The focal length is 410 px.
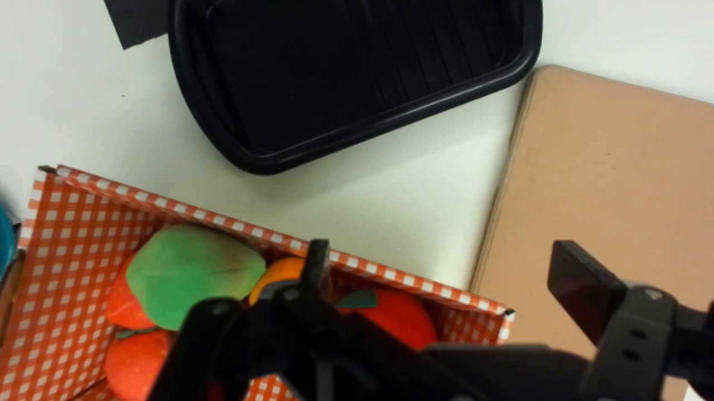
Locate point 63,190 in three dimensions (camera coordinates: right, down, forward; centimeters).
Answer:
(-16.6, -0.6, 23.1)

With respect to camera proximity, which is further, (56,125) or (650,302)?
(56,125)

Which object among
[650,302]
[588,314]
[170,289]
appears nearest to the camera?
[650,302]

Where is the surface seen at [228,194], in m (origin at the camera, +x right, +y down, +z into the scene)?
(-0.101, -0.006, 0.316)

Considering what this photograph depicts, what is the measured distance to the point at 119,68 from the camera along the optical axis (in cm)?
31.2

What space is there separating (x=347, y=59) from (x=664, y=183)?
0.250 meters

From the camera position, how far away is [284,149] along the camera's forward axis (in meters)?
0.291

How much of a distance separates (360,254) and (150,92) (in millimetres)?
204

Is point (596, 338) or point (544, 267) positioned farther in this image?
point (544, 267)

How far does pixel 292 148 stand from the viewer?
289 millimetres

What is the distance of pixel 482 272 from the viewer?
0.305 meters

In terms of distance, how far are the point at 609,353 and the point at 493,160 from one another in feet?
0.801

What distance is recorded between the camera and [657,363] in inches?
3.26

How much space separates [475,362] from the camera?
0.299 feet

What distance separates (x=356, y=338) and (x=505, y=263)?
0.786 feet

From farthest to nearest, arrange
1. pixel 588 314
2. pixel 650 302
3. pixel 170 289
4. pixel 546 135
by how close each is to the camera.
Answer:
pixel 546 135, pixel 170 289, pixel 588 314, pixel 650 302

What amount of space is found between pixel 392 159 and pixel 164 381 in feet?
0.820

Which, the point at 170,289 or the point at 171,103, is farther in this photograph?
the point at 171,103

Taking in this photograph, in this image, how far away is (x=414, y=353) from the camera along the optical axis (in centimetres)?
8.7

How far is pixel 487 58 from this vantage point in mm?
309

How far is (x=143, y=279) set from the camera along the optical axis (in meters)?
0.228

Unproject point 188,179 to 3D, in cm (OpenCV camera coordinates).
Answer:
(-13.1, -1.7, 31.6)

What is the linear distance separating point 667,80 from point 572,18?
0.283 ft
